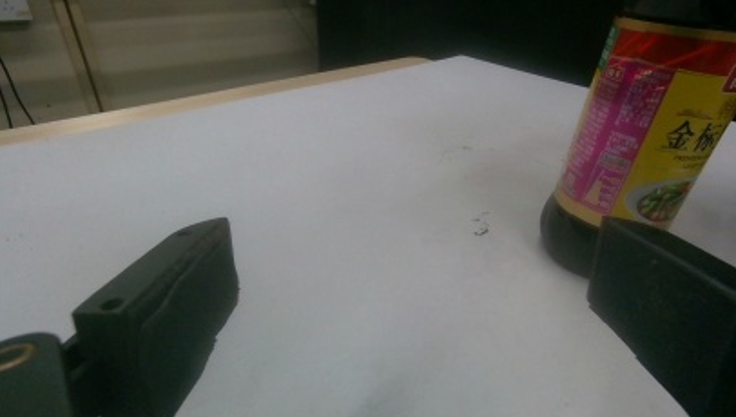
Q1. Distance of pixel <426, 211> from the lens?
A. 0.143 m B. 0.275 m
A1. B

Q2. Distance of pixel <532, 93> from the lens?
A. 0.124 m B. 0.533 m C. 1.105 m D. 0.257 m
A2. B

Q3. Distance of pixel <488, 126> from the lens?
A. 0.741 m B. 0.419 m
A3. B

Q4. Distance of pixel <649, 176> from the lens?
A. 0.302 m B. 0.486 m C. 0.188 m D. 0.780 m
A4. C

Q5. Distance of pixel <202, 49> from the lens?
A. 0.679 m B. 1.486 m
A5. B

Q6. Distance of pixel <368, 42> from the lens?
A. 2.158 m B. 1.459 m
A6. B

Q7. please estimate depth for pixel <238, 203>
A. 0.489 m B. 0.270 m C. 0.887 m
A7. B

